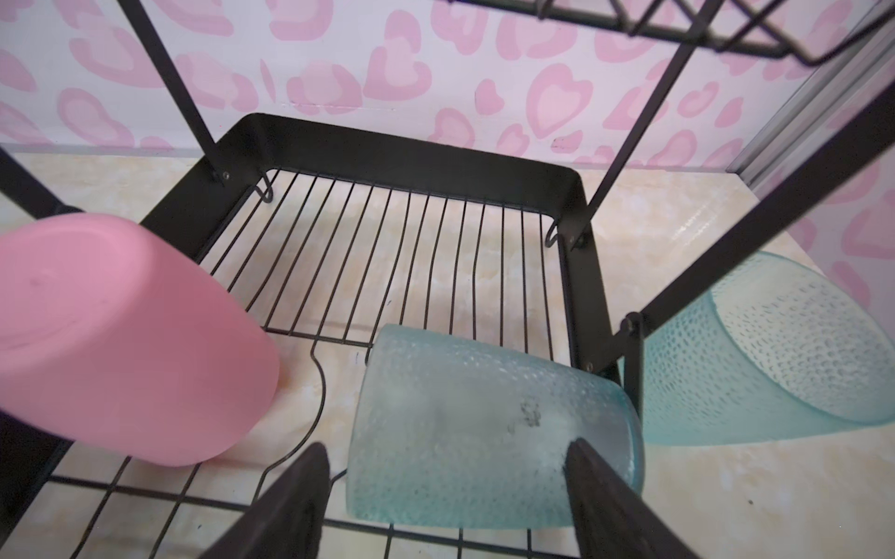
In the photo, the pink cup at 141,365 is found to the left of the gripper.
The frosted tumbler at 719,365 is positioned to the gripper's right.
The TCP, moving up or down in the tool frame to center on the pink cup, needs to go 0.5 cm up.
